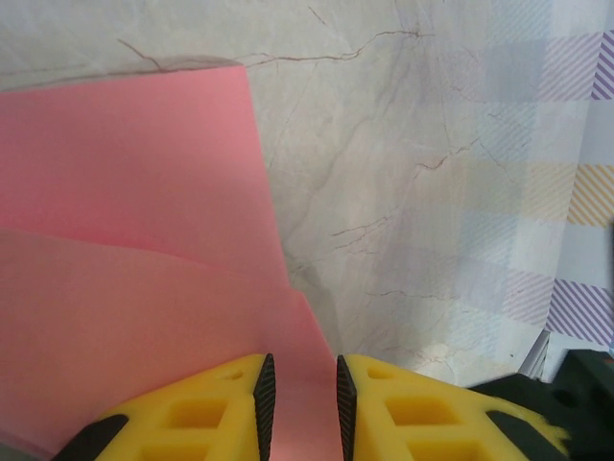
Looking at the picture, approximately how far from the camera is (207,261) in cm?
7.9

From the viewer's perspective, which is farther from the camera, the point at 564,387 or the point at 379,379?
the point at 564,387

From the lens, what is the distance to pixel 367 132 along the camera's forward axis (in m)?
0.12

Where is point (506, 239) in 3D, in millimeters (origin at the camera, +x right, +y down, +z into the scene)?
(147, 6, 269)

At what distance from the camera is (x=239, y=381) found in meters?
0.07

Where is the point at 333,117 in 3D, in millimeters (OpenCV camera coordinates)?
(9, -31, 102)

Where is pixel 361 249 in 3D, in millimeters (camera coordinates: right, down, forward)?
(20, 6, 124)

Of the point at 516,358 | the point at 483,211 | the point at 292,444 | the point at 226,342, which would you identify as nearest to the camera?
the point at 226,342

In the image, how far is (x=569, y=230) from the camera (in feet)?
1.82

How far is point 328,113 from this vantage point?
0.328 ft

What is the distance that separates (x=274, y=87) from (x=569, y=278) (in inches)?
25.12

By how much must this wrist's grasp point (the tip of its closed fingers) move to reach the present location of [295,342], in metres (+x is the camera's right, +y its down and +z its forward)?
(-0.003, -0.004, 0.012)

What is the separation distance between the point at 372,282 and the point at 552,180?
32.9 cm

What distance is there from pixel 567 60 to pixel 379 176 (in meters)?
0.31

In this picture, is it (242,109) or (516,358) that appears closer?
(242,109)

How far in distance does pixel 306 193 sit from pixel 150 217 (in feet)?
0.14

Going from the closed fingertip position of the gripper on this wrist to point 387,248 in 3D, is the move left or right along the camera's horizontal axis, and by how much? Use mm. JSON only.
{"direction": "right", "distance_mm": 30}

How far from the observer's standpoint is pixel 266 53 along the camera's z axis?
0.08 metres

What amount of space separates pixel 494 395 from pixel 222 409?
87 millimetres

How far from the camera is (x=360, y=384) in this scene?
0.07 meters

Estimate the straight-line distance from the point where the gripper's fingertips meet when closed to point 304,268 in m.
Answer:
0.03

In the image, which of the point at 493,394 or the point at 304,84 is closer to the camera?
the point at 304,84

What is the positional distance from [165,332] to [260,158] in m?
0.04

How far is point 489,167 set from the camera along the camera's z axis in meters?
0.21

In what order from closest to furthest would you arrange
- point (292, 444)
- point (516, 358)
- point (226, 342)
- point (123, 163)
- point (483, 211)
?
point (123, 163)
point (226, 342)
point (292, 444)
point (483, 211)
point (516, 358)

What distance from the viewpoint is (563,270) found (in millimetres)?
566

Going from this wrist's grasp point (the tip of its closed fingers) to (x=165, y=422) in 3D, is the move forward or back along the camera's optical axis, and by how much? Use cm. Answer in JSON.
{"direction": "back", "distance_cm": 2.7}
